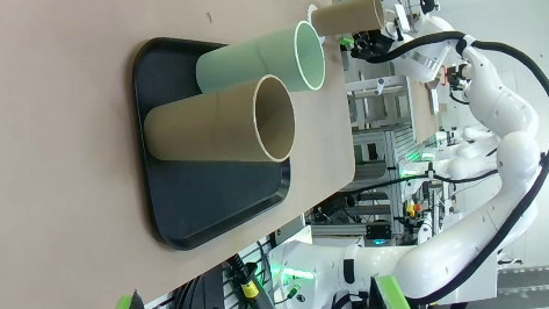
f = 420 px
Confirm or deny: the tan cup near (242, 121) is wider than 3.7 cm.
yes
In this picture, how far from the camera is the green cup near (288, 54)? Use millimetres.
477
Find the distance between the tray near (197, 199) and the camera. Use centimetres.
54.8
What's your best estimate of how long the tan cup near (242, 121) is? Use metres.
0.169
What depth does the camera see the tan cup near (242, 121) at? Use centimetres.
38.7
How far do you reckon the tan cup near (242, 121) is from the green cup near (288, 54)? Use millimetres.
132
